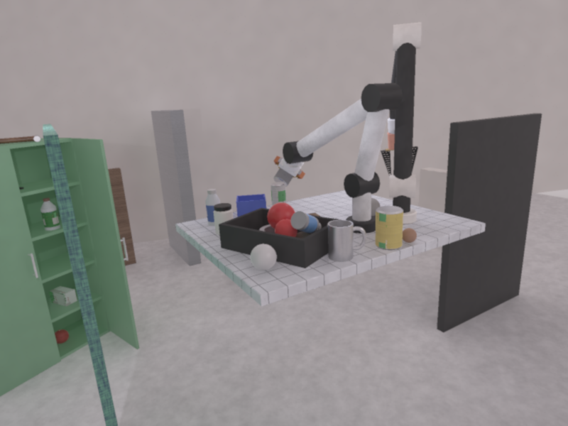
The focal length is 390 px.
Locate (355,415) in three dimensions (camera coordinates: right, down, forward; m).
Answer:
(0.293, 0.831, 1.607)

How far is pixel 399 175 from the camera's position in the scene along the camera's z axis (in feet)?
4.197

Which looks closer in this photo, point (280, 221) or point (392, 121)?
point (280, 221)

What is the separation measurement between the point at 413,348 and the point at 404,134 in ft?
4.082

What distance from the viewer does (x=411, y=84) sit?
1.233 meters

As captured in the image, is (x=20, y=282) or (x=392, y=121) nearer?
(x=392, y=121)

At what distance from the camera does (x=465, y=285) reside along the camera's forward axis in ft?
7.004

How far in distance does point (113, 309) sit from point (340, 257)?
1.669m

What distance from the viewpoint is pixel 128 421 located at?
1639mm

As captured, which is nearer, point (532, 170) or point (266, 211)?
point (266, 211)

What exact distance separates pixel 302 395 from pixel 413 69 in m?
1.392

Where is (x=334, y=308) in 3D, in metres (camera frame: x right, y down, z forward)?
(0.311, 0.592, 2.432)

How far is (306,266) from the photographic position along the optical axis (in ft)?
3.291

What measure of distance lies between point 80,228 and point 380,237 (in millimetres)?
1762

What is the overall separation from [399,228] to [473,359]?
1.228 meters

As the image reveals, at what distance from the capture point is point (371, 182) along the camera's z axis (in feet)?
3.958

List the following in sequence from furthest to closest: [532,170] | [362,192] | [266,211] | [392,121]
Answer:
[532,170]
[392,121]
[266,211]
[362,192]

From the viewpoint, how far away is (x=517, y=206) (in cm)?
223.3

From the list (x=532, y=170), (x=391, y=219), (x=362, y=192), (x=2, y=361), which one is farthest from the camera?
(x=532, y=170)

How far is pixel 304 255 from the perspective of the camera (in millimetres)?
991

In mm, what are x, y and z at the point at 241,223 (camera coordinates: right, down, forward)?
(-131, 32, 1216)

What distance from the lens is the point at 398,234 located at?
3.536 ft

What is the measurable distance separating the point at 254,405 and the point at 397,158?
1.195 m
